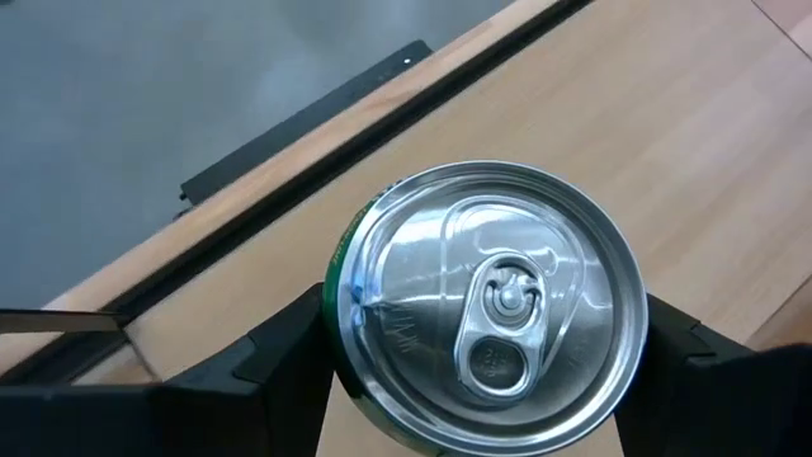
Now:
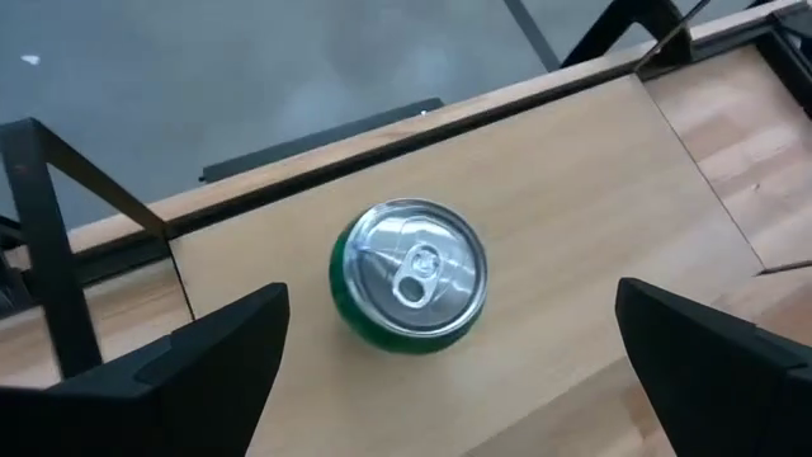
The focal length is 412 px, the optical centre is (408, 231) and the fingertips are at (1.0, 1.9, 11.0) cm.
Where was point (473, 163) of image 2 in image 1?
[504, 115]
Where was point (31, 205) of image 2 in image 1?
out of view
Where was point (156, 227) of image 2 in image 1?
[89, 322]
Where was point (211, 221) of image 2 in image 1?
[180, 282]
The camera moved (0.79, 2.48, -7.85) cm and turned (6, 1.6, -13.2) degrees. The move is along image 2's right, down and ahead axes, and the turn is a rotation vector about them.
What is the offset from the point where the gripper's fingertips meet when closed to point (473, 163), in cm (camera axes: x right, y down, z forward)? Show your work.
Same point in image 1: (504, 115)
Lens distortion: small
With the camera's turn undone = (504, 115) rotated by (-6, -1.6, 13.2) degrees = (509, 183)
Disparity in x = 509 − 473 = 36 px
Pixels from centre = 509 − 408 = 101 px
Depth = (focal length × move right − pixels from centre × move ahead) / disparity = (412 × 0.79 − 101 × (-7.85)) / 36 = (325.48 − (-792.85)) / 36 = 1118.33 / 36 = 31.1 cm
Right of the camera = (x − centre x) × depth / focal length = (473 − 408) × 31.1 / 412 = 4.9 cm
Down from the camera = (y − centre y) × depth / focal length = (163 − 231) × 31.1 / 412 = -5.1 cm
From the fingertips = (right, down, depth) − fingertips = (4.9, -5.1, 31.1) − (1.0, 1.9, 11.0) = (3.9, -7.0, 20.1) cm
Would closing now pinch that exact spot? no
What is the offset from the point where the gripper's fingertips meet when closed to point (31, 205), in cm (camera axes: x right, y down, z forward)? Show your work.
Same point in image 1: out of view, so can't triangulate
Depth ≈ 15.1 cm
Right of the camera ≈ -14.0 cm
Down from the camera ≈ -1.0 cm
From the fingertips = (right, down, depth) − fingertips = (-14.0, -1.0, 15.1) − (1.0, 1.9, 11.0) = (-15.0, -2.9, 4.1) cm
Would closing now pinch that exact spot? no
